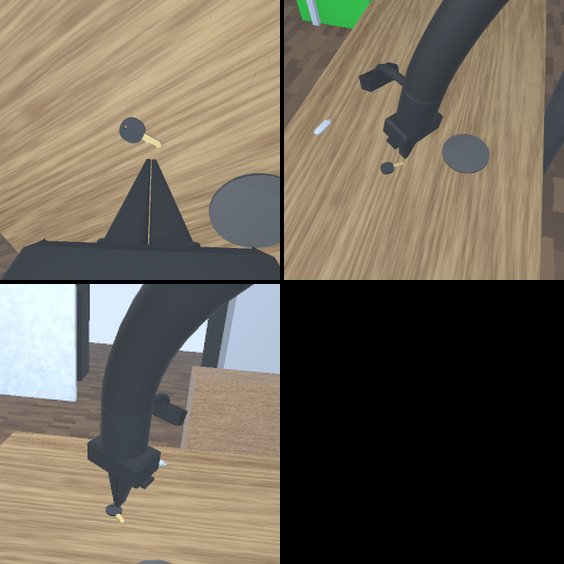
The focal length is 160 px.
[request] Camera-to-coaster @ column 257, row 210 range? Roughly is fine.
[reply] 168 mm.
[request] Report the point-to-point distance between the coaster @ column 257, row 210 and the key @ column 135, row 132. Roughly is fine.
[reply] 155 mm.
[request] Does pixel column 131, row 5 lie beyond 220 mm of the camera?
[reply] No.
